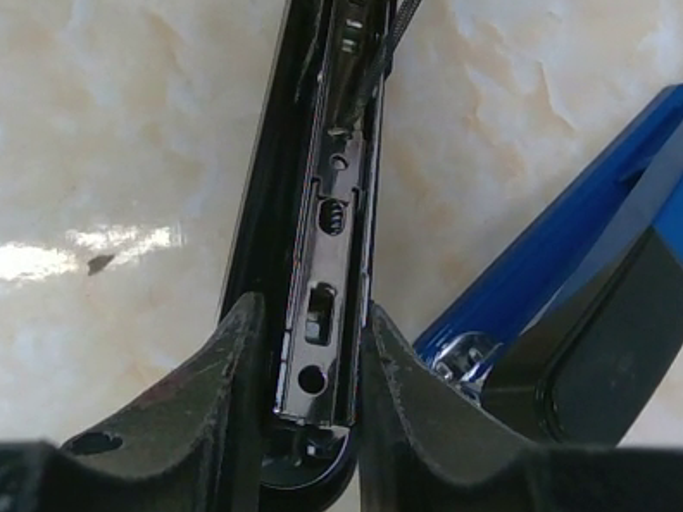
depth of the point at 454,23
No need to be exact.
224 mm
Pick the farther one: the point at 428,118 or the point at 12,171.
the point at 428,118
Can you see whether the point at 102,178 or the point at 657,500 is farther from the camera?
the point at 102,178
Please compute the straight-line distance between the point at 468,209 and the point at 454,23. No need to be exact.
63 mm
Where along the depth axis is the point at 468,209, counting from the camera? No need to be exact.
222 mm
